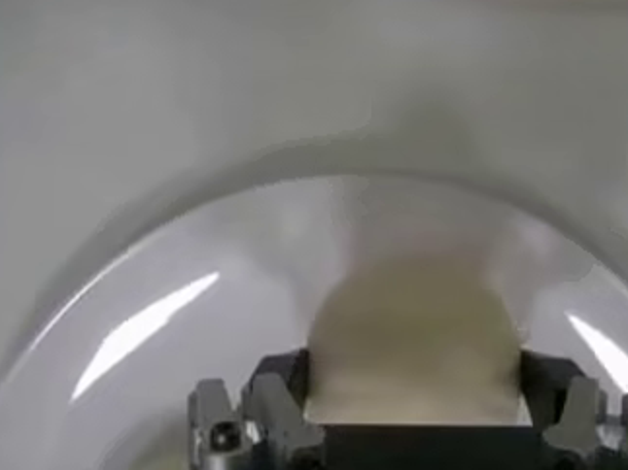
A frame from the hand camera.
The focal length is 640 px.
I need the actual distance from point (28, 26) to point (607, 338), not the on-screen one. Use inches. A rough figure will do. roughly 12in
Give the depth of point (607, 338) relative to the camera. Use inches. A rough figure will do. Around 10in.
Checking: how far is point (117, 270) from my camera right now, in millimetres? Roughly 278mm.
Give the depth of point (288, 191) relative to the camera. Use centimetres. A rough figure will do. Somewhere near 27cm.
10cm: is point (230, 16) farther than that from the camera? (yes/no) yes
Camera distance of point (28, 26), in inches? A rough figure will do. Roughly 12in from the viewpoint.
